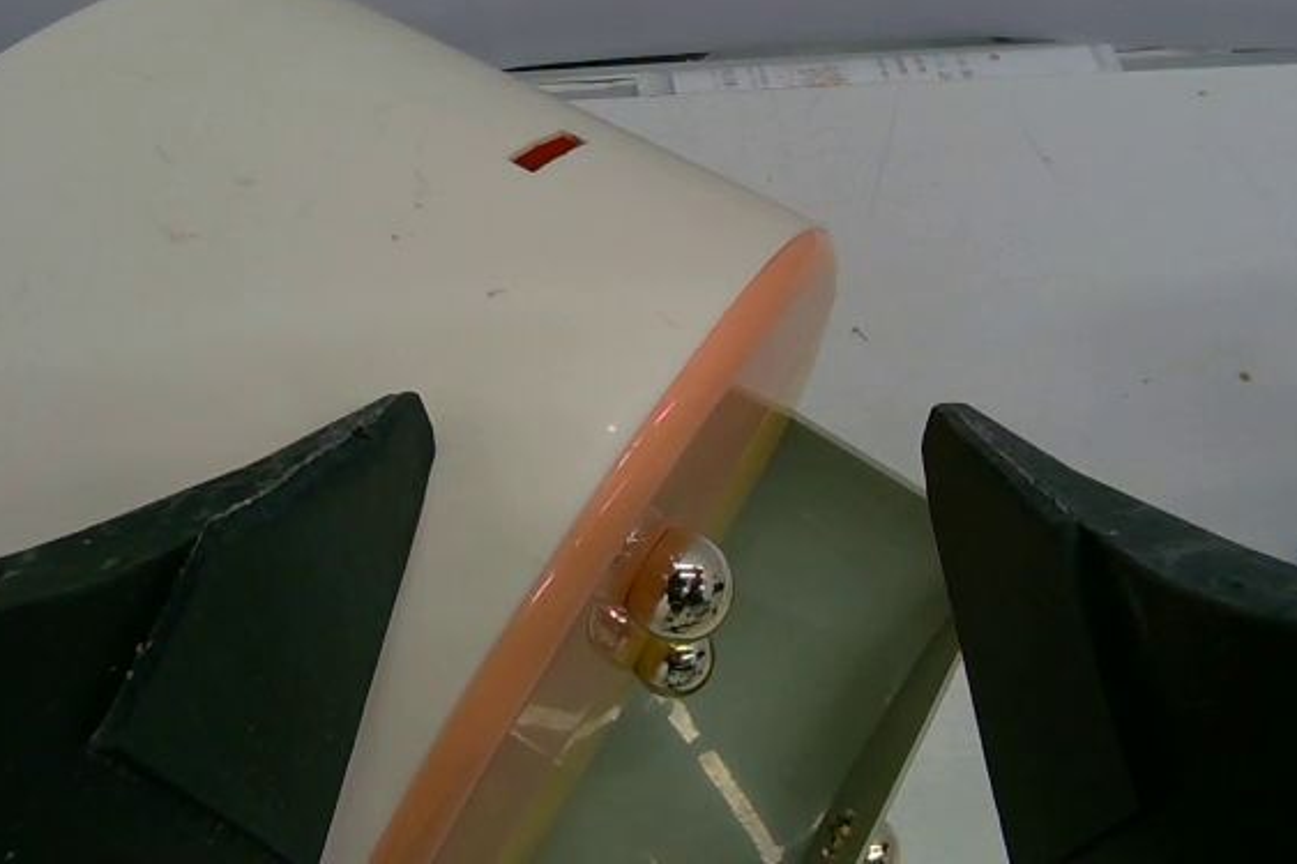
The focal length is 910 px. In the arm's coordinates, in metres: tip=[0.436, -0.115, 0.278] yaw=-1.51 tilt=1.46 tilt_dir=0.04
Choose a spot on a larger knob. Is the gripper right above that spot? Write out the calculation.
Larger knob: pixel (680, 597)
Going straight down, the gripper lands at: (670, 437)
Error right in the image: about 0.005 m
Error up in the image: about -0.015 m
Image right, in the arm's axes = (cos(yaw), sin(yaw)) = (cos(-1.51), sin(-1.51)) = (0.061, -0.998)
Image up, in the arm's axes = (-sin(yaw), cos(yaw)) = (0.998, 0.061)
Move = error right * image right + error up * image up = 0.005 * (0.061, -0.998) + (-0.015) * (0.998, 0.061) = (-0.015, -0.006) m
Target = tip + move = (0.436, -0.115) + (-0.015, -0.006) = (0.421, -0.121) m
Length of the move = sqrt((-0.015)^2 + (-0.006)^2) = 0.016 m
Lined up (within 0.02 m)? 0.016 < 0.02, so yes
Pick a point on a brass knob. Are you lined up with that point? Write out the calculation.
Brass knob: pixel (669, 669)
Going straight down, the gripper lands at: (670, 437)
Error right in the image: about 0.008 m
Error up in the image: about -0.016 m
Image right, in the arm's axes = (cos(yaw), sin(yaw)) = (cos(-1.51), sin(-1.51)) = (0.061, -0.998)
Image up, in the arm's axes = (-sin(yaw), cos(yaw)) = (0.998, 0.061)
Move = error right * image right + error up * image up = 0.008 * (0.061, -0.998) + (-0.016) * (0.998, 0.061) = (-0.015, -0.009) m
Target = tip + move = (0.436, -0.115) + (-0.015, -0.009) = (0.421, -0.124) m
Length of the move = sqrt((-0.015)^2 + (-0.009)^2) = 0.017 m
Lined up (within 0.02 m)? 0.017 < 0.02, so yes
